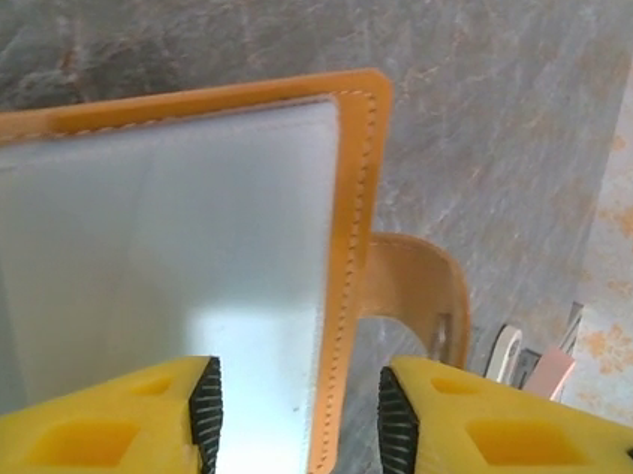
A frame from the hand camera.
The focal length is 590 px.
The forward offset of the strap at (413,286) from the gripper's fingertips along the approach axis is 3.4 cm.
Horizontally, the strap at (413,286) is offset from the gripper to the right.
